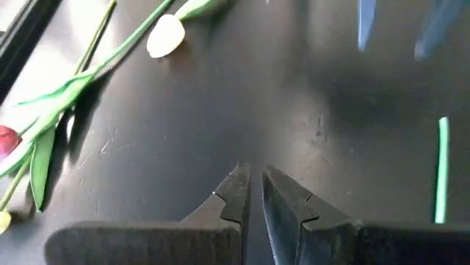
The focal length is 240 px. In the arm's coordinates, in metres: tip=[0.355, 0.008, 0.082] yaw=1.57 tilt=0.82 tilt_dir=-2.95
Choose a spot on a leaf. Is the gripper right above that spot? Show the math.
Leaf: pixel (45, 143)
Spot straight below the gripper: (272, 206)
Offset right in the picture ~ -0.224 m
Offset up in the picture ~ 0.066 m
Picture right, in the arm's axes = (cos(yaw), sin(yaw)) = (cos(1.57), sin(1.57)) = (0.001, 1.000)
Picture up, in the arm's axes = (-sin(yaw), cos(yaw)) = (-1.000, 0.001)
Move = offset right * picture right + offset up * picture up = -0.224 * (0.001, 1.000) + 0.066 * (-1.000, 0.001) = (-0.066, -0.224) m
Target = tip + move = (0.355, 0.008) + (-0.066, -0.224) = (0.289, -0.216) m
Length of the move = sqrt((-0.066)**2 + (-0.224)**2) = 0.234 m
Lined up (within 0.02 m)? 0.234 >= 0.02, so no
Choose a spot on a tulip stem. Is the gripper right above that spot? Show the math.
Tulip stem: pixel (22, 170)
Spot straight below the gripper: (272, 206)
Offset right in the picture ~ -0.239 m
Offset up in the picture ~ 0.038 m
Picture right, in the arm's axes = (cos(yaw), sin(yaw)) = (cos(1.57), sin(1.57)) = (0.001, 1.000)
Picture up, in the arm's axes = (-sin(yaw), cos(yaw)) = (-1.000, 0.001)
Move = offset right * picture right + offset up * picture up = -0.239 * (0.001, 1.000) + 0.038 * (-1.000, 0.001) = (-0.038, -0.239) m
Target = tip + move = (0.355, 0.008) + (-0.038, -0.239) = (0.317, -0.231) m
Length of the move = sqrt((-0.038)**2 + (-0.239)**2) = 0.242 m
Lined up (within 0.02 m)? 0.242 >= 0.02, so no
